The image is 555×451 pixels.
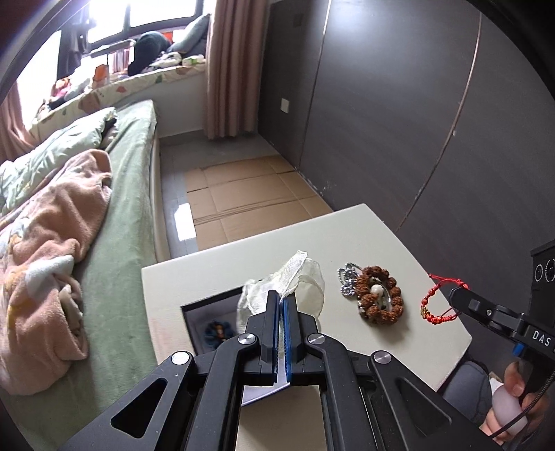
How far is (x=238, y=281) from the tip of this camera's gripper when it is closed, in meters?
0.162

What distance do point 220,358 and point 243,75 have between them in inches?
63.72

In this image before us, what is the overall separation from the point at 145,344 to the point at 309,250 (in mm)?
272

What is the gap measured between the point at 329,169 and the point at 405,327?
2.921ft

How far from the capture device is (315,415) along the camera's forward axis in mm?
176

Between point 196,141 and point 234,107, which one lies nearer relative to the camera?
point 234,107

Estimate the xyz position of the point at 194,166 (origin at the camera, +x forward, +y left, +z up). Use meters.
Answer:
(1.235, 0.545, 0.479)

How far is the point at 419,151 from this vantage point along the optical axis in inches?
21.35

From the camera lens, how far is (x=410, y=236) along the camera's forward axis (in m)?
0.678

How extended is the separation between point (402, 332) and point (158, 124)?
1.749m

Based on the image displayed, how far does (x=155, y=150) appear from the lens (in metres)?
0.911

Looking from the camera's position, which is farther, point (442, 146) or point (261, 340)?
point (442, 146)

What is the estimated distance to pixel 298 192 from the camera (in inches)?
44.73

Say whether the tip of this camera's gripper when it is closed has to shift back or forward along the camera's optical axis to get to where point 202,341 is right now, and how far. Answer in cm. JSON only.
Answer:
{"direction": "forward", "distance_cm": 7.3}

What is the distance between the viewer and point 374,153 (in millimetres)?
720

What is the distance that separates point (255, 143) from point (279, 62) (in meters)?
0.654

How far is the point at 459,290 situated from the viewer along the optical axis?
128 mm

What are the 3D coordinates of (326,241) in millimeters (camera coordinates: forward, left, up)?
(343, -78, -2)

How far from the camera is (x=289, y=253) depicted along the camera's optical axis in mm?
321

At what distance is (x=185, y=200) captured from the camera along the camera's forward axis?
1019 millimetres

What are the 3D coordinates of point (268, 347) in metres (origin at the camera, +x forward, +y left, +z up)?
(0.077, 0.004, -0.042)

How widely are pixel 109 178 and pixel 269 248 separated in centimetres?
44.2

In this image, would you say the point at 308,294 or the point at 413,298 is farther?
the point at 413,298

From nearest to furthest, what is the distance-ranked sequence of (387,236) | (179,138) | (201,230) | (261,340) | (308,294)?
(261,340), (308,294), (387,236), (201,230), (179,138)

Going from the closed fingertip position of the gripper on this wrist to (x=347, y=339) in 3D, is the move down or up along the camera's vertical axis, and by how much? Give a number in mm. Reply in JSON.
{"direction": "down", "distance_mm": 90}

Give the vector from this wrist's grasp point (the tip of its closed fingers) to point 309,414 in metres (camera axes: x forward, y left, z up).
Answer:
(0.046, -0.033, -0.156)

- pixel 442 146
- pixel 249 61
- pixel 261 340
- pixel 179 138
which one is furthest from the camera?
pixel 179 138
